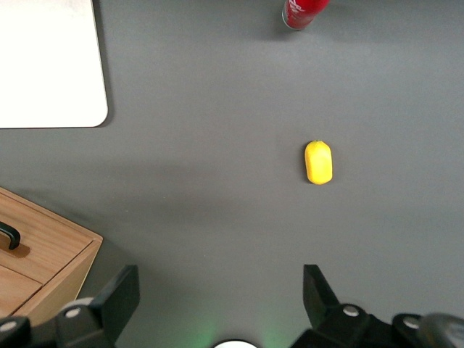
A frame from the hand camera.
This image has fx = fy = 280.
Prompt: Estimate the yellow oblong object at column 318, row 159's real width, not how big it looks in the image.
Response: Approx. 4.4 cm

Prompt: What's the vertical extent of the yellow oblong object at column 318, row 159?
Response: Approx. 4.4 cm

